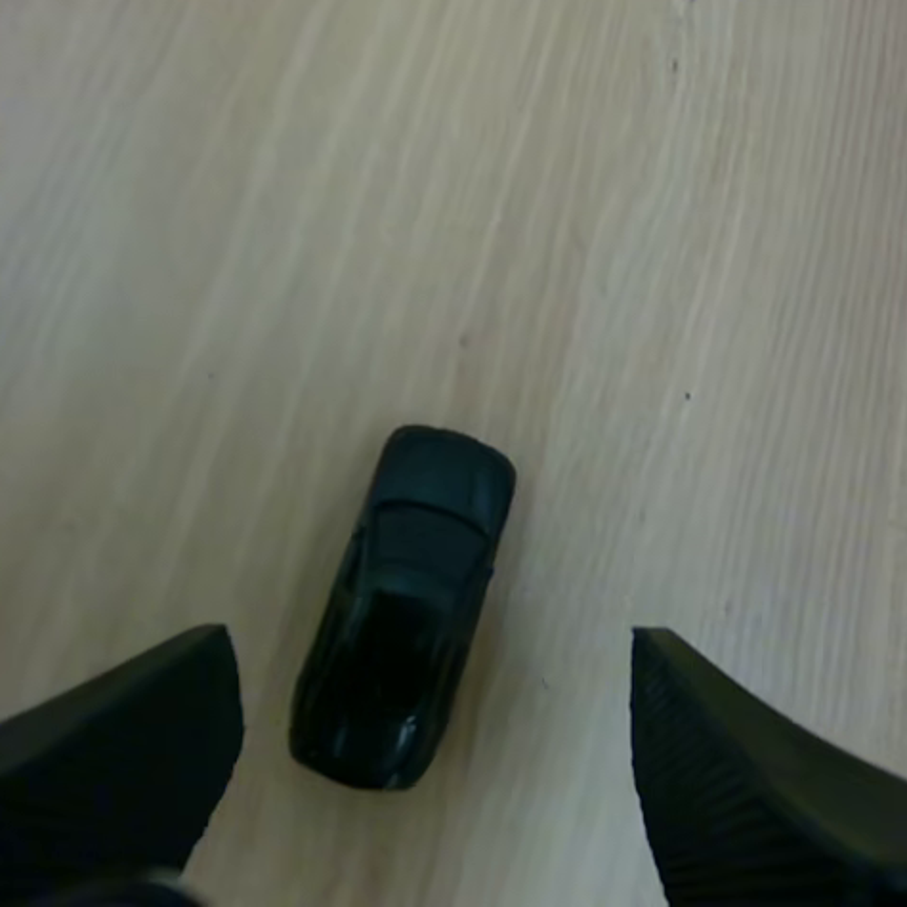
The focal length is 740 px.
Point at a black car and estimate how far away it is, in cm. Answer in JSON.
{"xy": [403, 606], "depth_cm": 13.0}
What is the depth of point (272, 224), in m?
0.16
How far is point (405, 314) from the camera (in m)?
0.16
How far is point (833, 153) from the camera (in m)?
0.19
